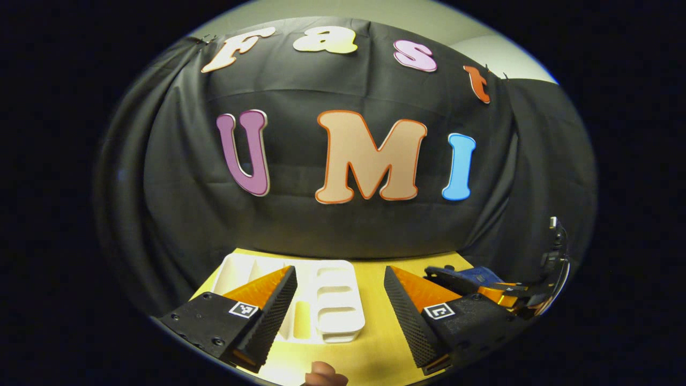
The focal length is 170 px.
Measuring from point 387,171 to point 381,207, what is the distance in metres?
0.12

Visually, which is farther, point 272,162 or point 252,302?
point 272,162

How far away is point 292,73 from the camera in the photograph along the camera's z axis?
35.8 cm

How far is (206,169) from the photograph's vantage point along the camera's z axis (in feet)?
1.43

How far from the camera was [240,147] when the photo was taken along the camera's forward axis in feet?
1.39

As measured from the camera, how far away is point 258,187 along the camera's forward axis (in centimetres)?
46.7

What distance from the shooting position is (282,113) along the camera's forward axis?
395 mm

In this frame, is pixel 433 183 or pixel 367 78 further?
pixel 433 183

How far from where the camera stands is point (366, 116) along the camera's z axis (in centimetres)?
39.9

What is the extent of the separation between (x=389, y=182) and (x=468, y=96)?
0.51 m

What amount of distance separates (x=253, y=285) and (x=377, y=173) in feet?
1.42

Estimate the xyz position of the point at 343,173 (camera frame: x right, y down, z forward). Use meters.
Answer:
(0.006, -0.070, 0.461)

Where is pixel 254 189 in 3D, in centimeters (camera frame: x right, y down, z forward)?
(-26.2, -2.4, 46.7)

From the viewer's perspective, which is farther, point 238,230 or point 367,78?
point 238,230

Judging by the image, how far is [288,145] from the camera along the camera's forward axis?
427mm

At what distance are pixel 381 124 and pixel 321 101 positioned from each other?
174mm

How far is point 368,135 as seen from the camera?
423 millimetres
